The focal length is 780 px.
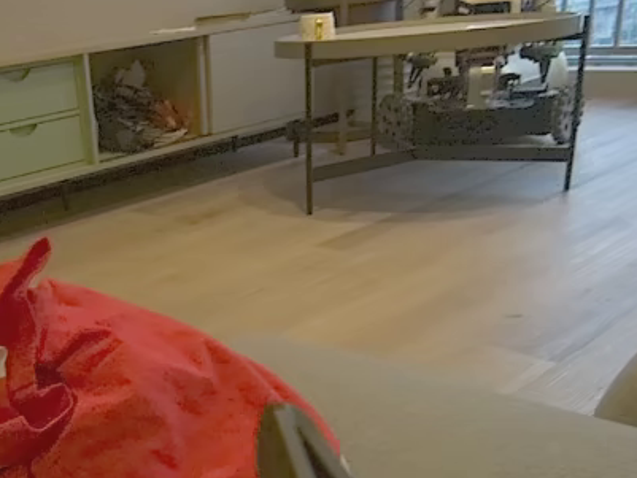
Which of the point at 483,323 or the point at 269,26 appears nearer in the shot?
the point at 483,323

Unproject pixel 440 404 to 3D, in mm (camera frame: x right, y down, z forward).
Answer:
(68, 96, 490)

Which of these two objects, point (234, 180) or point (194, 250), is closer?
point (194, 250)

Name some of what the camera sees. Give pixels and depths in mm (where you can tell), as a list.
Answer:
- side table (436, 37)
- garment (86, 426): 324 mm

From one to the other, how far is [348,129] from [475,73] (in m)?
0.430

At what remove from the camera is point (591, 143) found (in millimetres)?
2679

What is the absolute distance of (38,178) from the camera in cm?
206.6

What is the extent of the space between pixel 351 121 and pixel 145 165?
2.449ft

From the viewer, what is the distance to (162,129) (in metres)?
2.430

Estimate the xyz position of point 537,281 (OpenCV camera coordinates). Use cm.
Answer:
(39.4, 8.4, 164.5)

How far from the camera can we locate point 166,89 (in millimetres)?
2521

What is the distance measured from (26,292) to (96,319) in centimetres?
4.7

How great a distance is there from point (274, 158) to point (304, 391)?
2372mm

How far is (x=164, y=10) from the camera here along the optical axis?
8.531 feet

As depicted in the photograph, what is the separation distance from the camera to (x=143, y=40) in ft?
7.382

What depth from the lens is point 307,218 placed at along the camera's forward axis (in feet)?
6.964

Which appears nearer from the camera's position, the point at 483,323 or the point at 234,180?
the point at 483,323

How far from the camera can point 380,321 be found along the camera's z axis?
1.487 m
